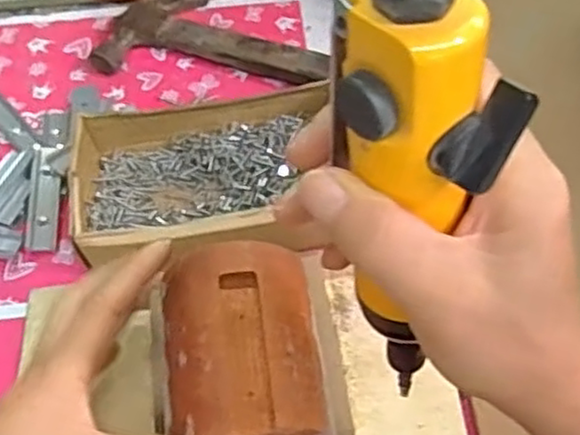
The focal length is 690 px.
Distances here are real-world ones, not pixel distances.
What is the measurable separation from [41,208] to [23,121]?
91 millimetres

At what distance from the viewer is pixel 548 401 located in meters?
0.214

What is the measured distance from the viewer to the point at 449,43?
162 millimetres

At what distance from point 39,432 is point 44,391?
0.72 inches

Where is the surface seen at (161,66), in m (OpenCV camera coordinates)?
(-0.099, -0.120, 0.560)

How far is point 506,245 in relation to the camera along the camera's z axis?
19.8cm

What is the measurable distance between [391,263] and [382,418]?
215 mm

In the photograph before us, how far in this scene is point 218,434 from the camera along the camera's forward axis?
1.012 ft

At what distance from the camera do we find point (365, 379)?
394 millimetres

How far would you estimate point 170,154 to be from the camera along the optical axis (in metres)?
0.497

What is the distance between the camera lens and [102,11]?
593 millimetres

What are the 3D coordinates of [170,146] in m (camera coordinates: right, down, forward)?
(-0.082, -0.051, 0.501)

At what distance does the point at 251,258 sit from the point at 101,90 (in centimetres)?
25.3

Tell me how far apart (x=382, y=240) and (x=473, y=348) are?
4.6 cm

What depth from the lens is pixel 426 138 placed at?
0.176 meters

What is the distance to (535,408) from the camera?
0.213 m

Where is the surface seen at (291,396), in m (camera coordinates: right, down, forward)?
(0.002, 0.081, 0.316)
